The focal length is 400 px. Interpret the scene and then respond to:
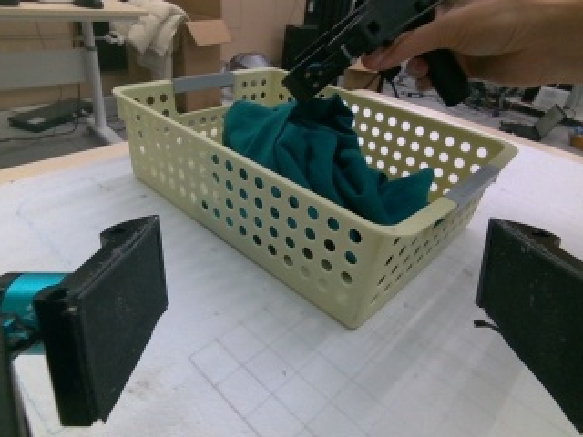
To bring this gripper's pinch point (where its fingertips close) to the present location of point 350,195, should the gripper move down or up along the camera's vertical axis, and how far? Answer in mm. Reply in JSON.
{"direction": "up", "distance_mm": 25}

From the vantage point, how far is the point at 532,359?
81 mm

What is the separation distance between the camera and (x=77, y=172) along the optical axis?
0.40 meters

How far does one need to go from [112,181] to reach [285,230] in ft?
0.72

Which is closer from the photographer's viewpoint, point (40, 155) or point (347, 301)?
point (347, 301)

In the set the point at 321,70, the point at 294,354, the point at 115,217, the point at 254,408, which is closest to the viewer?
the point at 254,408

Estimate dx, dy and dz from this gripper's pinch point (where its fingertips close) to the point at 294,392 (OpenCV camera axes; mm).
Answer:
(-6, 87, 101)

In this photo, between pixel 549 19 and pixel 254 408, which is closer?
pixel 254 408

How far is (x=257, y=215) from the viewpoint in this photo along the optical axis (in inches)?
10.89

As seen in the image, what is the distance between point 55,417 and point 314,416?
12.7cm

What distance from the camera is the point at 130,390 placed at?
8.01 inches

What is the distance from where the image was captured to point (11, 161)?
170.3cm

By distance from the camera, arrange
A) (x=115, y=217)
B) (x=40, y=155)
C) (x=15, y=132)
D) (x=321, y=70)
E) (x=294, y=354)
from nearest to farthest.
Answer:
(x=294, y=354), (x=321, y=70), (x=115, y=217), (x=40, y=155), (x=15, y=132)

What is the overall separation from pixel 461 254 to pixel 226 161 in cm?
22.0

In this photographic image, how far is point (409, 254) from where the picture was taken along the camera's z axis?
0.856 feet

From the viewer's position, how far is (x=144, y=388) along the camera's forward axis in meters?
0.20

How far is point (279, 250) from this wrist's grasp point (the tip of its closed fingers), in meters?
0.16

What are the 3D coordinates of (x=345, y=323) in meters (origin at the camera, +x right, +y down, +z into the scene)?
(0.035, 0.068, 0.259)

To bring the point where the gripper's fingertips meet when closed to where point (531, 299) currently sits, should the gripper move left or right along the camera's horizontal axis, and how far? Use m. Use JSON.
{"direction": "right", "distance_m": 0.041}

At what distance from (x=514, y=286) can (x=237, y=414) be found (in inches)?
6.36

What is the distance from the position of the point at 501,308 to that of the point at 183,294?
0.715 ft

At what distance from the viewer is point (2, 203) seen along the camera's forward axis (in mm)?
335

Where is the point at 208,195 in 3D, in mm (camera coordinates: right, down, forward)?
(-66, -18, 312)

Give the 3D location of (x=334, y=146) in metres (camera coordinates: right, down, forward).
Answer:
(0.034, -0.057, 0.316)

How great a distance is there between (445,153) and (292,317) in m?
0.23

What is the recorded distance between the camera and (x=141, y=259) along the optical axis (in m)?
0.09

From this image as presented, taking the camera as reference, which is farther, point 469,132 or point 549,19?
point 469,132
